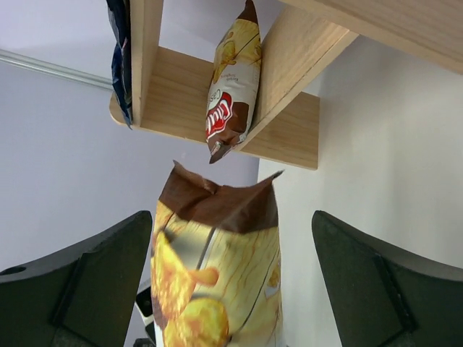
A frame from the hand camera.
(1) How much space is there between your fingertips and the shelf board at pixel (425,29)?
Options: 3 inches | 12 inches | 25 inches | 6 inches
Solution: 12 inches
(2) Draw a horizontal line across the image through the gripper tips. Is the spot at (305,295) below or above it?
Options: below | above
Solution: below
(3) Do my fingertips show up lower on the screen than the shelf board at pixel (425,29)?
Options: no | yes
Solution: yes
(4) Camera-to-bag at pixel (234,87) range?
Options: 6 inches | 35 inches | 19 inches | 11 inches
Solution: 19 inches
